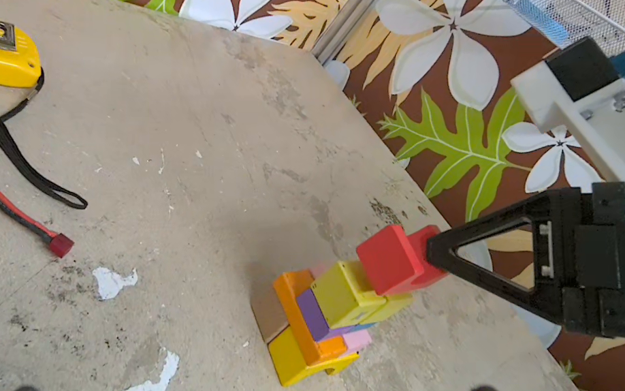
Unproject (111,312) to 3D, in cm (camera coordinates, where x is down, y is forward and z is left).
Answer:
(6.5, 26.9, 12.2)

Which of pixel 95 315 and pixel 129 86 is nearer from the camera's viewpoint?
pixel 95 315

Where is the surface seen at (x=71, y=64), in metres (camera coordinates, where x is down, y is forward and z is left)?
(-0.110, 0.378, 0.215)

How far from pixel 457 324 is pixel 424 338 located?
3.07 inches

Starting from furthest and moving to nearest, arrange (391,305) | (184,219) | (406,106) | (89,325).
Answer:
(406,106), (184,219), (391,305), (89,325)

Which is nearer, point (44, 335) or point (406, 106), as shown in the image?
point (44, 335)

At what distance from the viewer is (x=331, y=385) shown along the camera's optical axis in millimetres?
358

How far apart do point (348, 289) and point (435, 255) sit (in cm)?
5.7

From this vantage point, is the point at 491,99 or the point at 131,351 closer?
the point at 131,351

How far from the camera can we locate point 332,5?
81.6cm

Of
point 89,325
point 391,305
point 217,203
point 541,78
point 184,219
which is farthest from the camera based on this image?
point 217,203

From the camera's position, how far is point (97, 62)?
0.403 meters

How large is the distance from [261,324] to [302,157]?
0.823 ft

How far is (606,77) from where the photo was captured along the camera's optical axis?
26.6cm

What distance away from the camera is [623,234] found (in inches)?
9.07

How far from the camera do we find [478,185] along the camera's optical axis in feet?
2.505

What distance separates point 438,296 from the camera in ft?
1.832

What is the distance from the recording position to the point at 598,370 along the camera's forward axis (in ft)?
2.295

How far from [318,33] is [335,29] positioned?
3.1cm

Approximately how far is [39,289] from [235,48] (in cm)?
45.1

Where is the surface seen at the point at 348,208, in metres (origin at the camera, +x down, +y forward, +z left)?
(0.011, 0.545, -0.037)

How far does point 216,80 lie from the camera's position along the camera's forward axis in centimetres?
53.0

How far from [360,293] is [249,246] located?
0.132 meters
